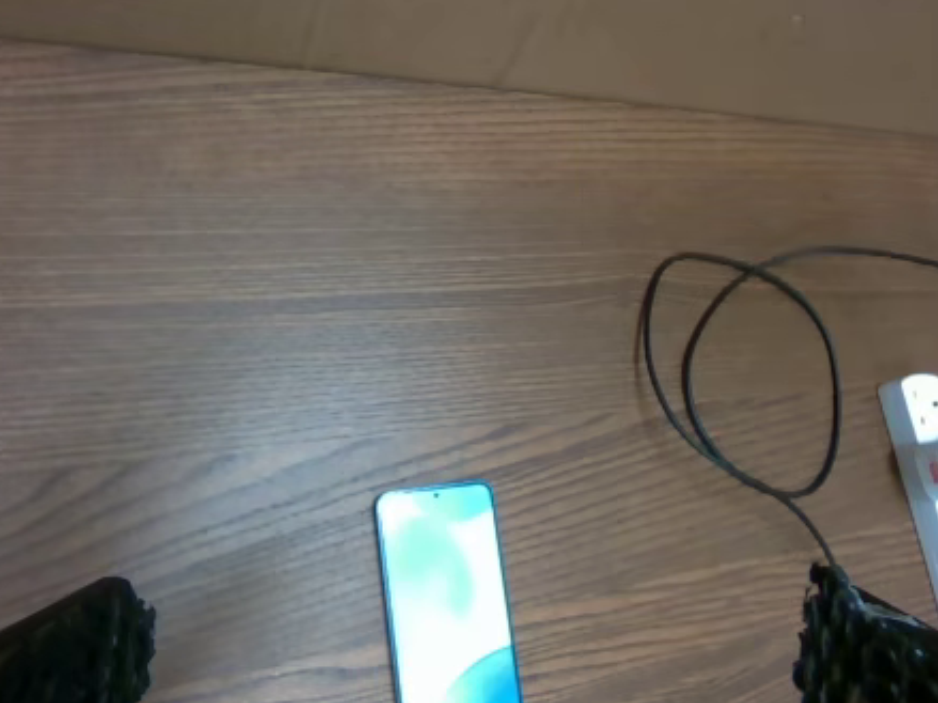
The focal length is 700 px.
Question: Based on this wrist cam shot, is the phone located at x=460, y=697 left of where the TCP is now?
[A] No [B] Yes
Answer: [B]

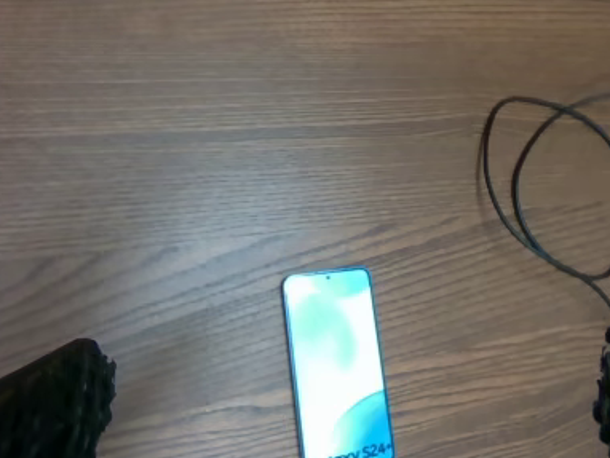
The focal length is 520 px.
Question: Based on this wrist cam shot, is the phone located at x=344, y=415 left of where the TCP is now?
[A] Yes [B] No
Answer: [A]

